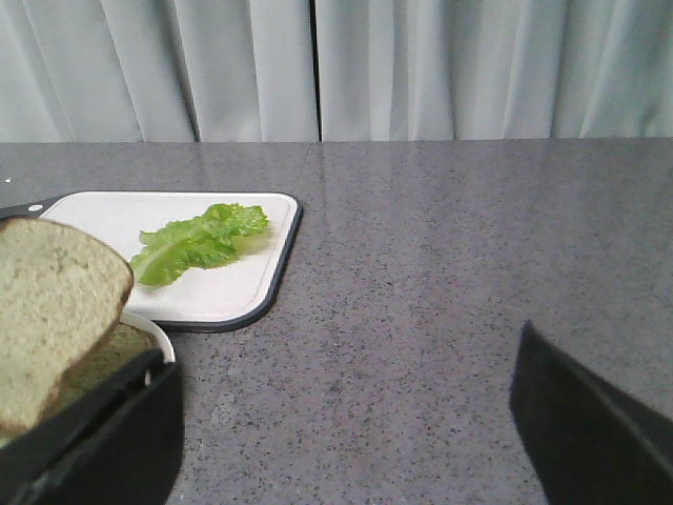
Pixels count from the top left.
Query: Pushing the lettuce from its right side in the image, would it travel toward the middle or the edge of the photo? Answer in JSON.
Result: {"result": "the edge"}
Query: To keep the lettuce in view, which half of the photo should you cover, the right or left? Answer in JSON.
Result: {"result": "right"}
